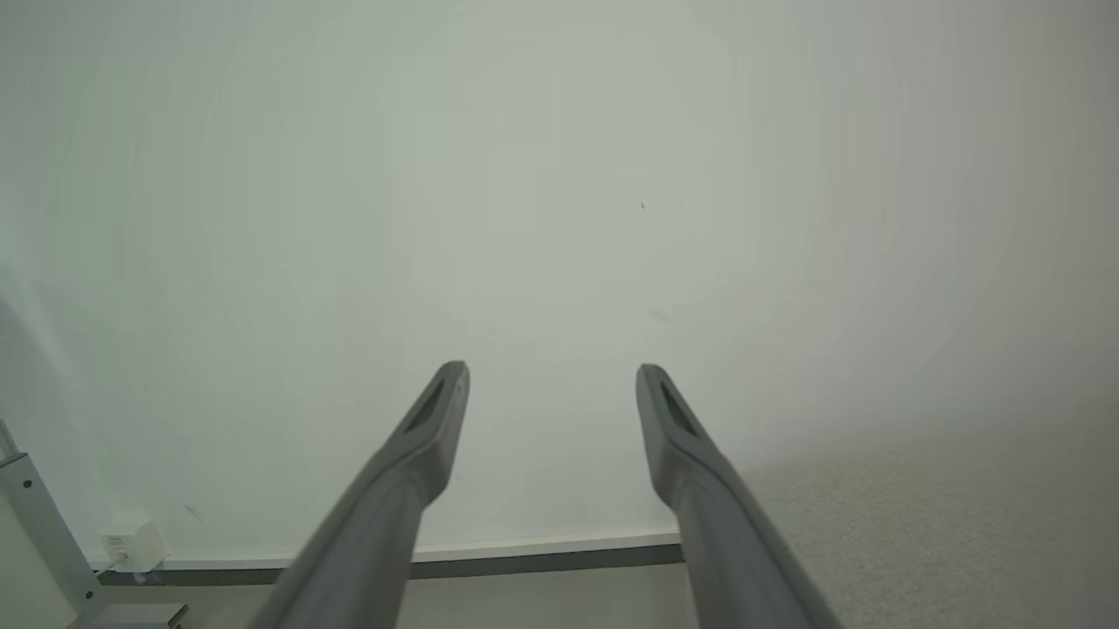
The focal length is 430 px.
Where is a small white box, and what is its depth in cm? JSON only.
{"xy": [132, 547], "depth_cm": 77.3}
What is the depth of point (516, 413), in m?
0.68
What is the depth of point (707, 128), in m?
0.54
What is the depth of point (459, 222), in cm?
59.6
